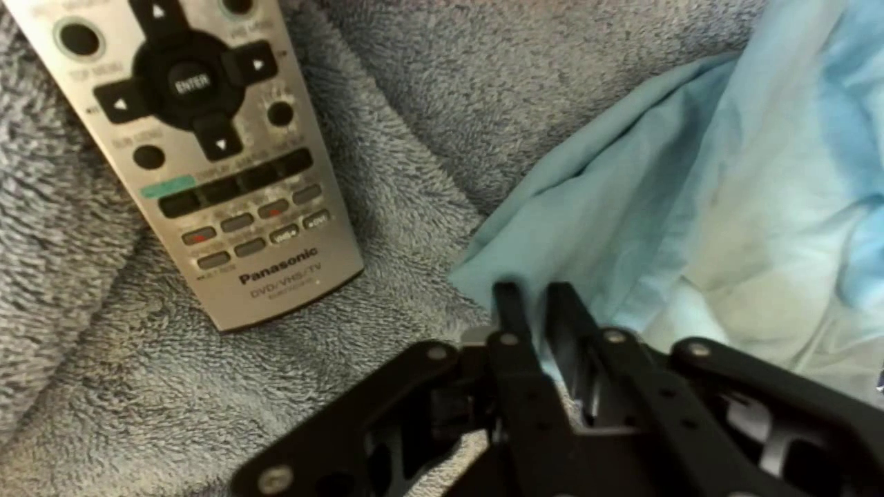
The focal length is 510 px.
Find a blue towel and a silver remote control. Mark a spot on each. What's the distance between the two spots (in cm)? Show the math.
Blue towel: at (587, 235), depth ~ 18.1 cm
Silver remote control: at (193, 172), depth ~ 12.5 cm
Difference across the image ~ 11.4 cm
Depth difference = 18.1 - 12.5 = 5.6 cm
Total distance = sqrt(difference across the image**2 + depth difference**2) = sqrt(11.4**2 + 5.6**2) = 12.7 cm
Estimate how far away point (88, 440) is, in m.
0.157
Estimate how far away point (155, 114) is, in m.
0.114
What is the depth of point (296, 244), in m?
0.151
